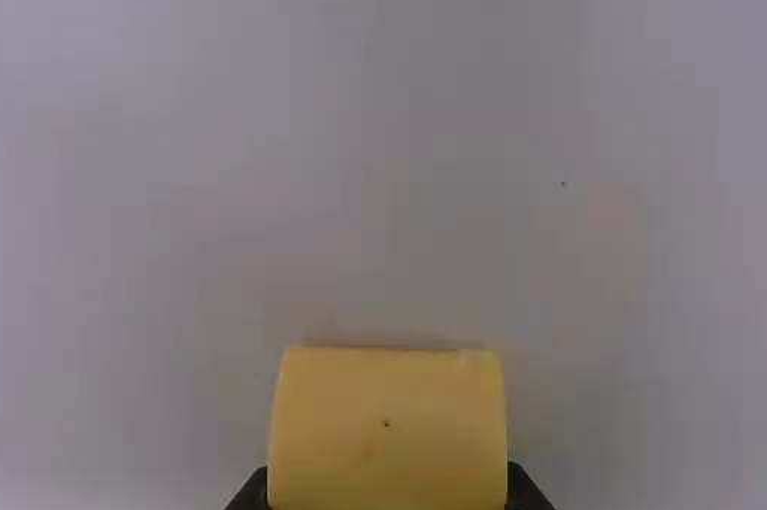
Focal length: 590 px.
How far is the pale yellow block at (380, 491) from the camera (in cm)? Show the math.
Real size ≈ 3.2 cm
Opposite edges: (269, 491), (505, 491)
Apparent size = 505 - 269 = 236 px
Distance = focal length · real size / apparent size = 590 · 3.2 / 236 = 8.0 cm
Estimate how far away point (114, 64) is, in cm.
7.7
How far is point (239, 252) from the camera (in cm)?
8.6
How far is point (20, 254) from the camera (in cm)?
9.0
